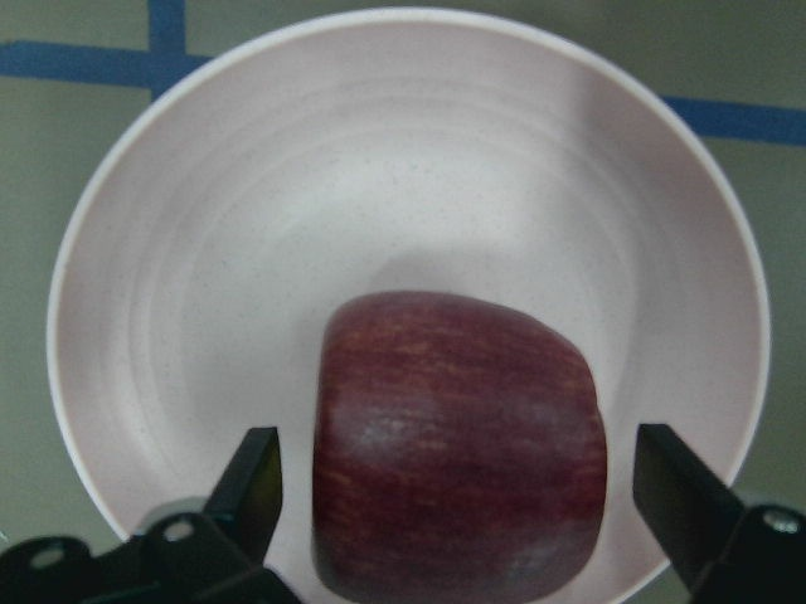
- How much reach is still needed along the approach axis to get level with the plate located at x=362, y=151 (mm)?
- I'd say 20 millimetres.
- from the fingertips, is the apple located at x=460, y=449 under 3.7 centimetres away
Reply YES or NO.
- NO.
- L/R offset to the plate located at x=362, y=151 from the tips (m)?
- Probably 0.026 metres left.
